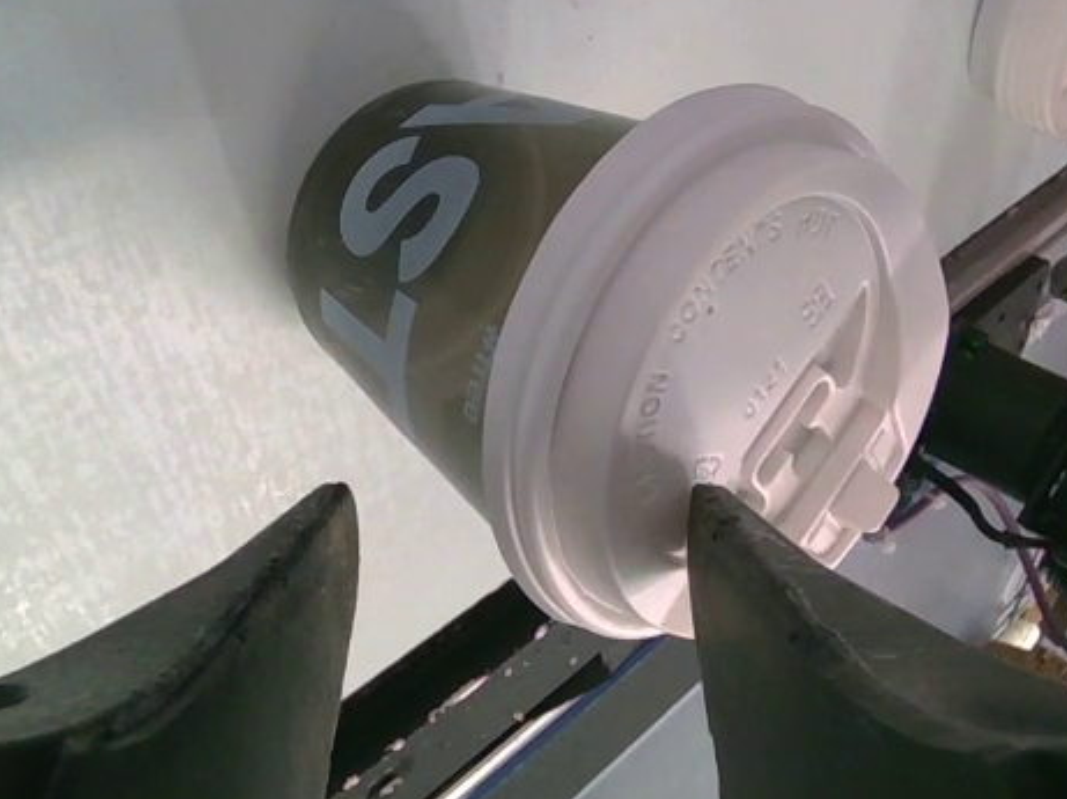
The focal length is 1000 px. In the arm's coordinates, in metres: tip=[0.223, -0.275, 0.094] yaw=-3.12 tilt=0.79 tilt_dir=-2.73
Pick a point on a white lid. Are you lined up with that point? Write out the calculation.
White lid: at (725, 323)
Where the gripper would land, going straight down: (520, 502)
Gap right in the picture ≈ 0.024 m
Gap up in the picture ≈ 0.028 m
Picture right, in the arm's axes = (cos(yaw), sin(yaw)) = (cos(-3.12), sin(-3.12)) = (-1.000, -0.022)
Picture up, in the arm's axes = (-sin(yaw), cos(yaw)) = (0.022, -1.000)
Move = gap right · picture right + gap up · picture up = 0.024 · (-1.000, -0.022) + 0.028 · (0.022, -1.000) = (-0.023, -0.029) m
Target = tip + move = (0.223, -0.275) + (-0.023, -0.029) = (0.200, -0.304) m
Length of the move = √((-0.023)² + (-0.029)²) = 0.037 m
Lined up (within 0.02 m)? 0.037 ≥ 0.02, so no
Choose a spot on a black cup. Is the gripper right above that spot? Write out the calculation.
Black cup: at (447, 172)
Where the gripper would land, going straight down: (520, 502)
Gap right in the picture ≈ 0.022 m (measured parallel to the ground, though from here the point appears left of the landing spot)
Gap up in the picture ≈ 0.034 m
Picture right, in the arm's axes = (cos(yaw), sin(yaw)) = (cos(-3.12), sin(-3.12)) = (-1.000, -0.022)
Picture up, in the arm's axes = (-sin(yaw), cos(yaw)) = (0.022, -1.000)
Move = gap right · picture right + gap up · picture up = 0.022 · (-1.000, -0.022) + 0.034 · (0.022, -1.000) = (-0.021, -0.034) m
Target = tip + move = (0.223, -0.275) + (-0.021, -0.034) = (0.202, -0.309) m
Length of the move = √((-0.021)² + (-0.034)²) = 0.040 m
Lined up (within 0.02 m)? 0.040 ≥ 0.02, so no
